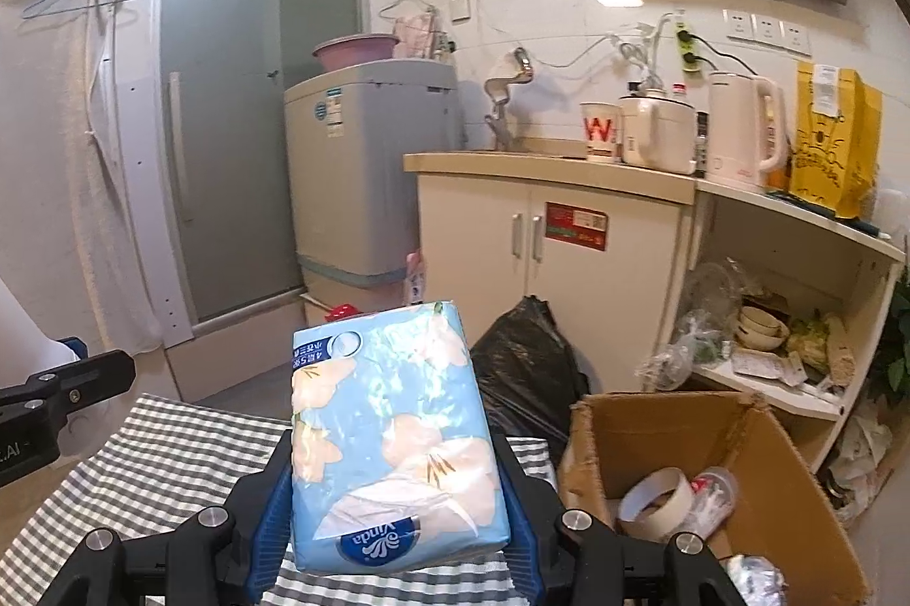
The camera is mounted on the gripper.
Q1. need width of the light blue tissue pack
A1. 5.0 centimetres

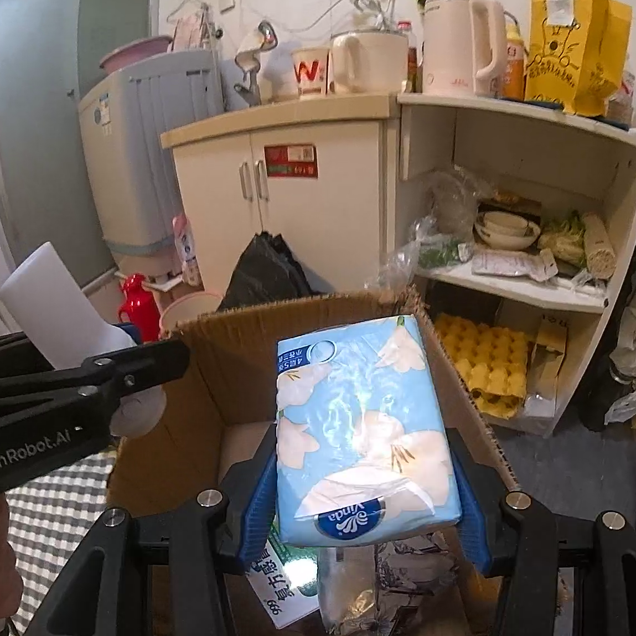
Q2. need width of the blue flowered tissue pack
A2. 5.0 centimetres

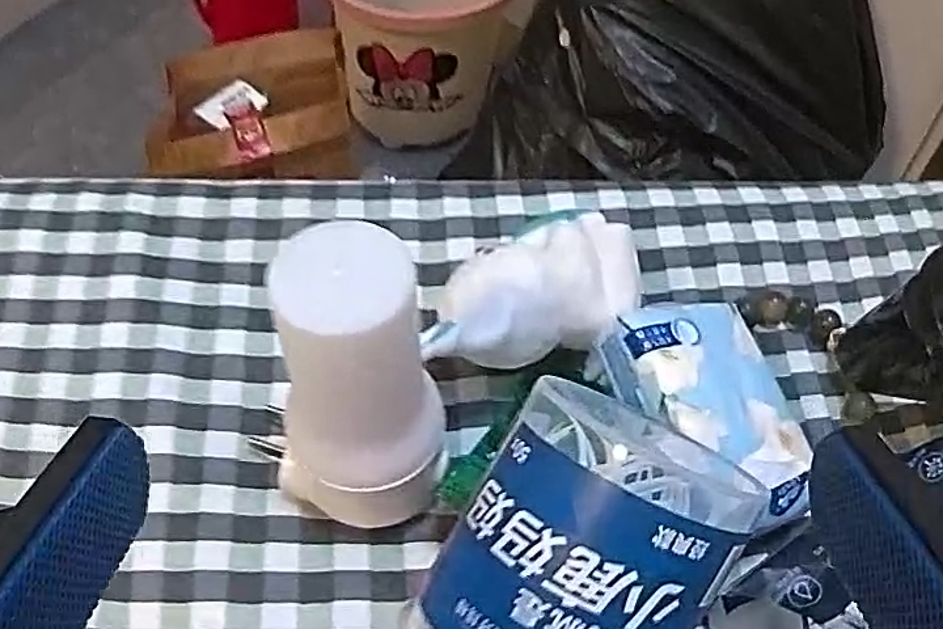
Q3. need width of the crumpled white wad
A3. 3.6 centimetres

